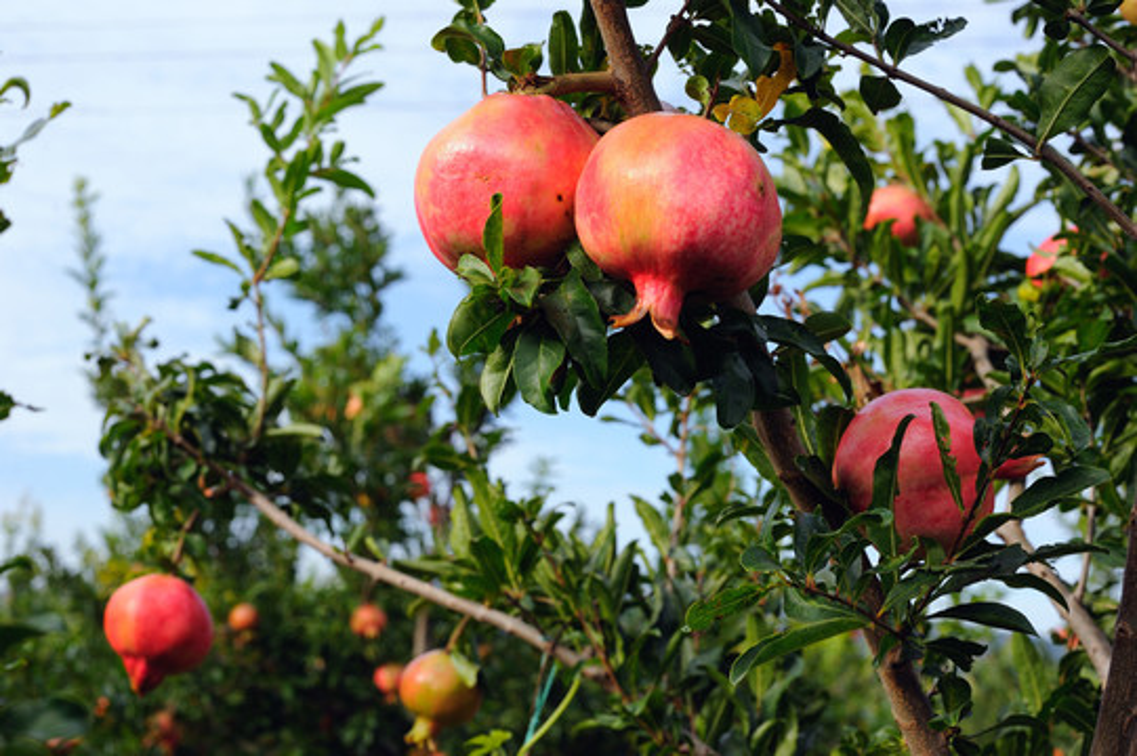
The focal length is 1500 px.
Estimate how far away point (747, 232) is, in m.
0.602
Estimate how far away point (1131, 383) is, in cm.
95.9
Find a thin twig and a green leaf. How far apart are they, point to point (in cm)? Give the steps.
Thin twig: pixel (1070, 607), depth ≈ 92.0 cm
Green leaf: pixel (791, 643), depth ≈ 66.0 cm
Gap in the image plane ≈ 21.2 cm
Depth gap = 92.0 - 66.0 = 26.0 cm
Distance = √(gap in the image plane² + depth gap²) = √(21.2² + 26.0²) = 33.5 cm
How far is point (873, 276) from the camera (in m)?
1.226
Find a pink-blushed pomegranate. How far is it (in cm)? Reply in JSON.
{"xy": [677, 213], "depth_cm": 59.4}
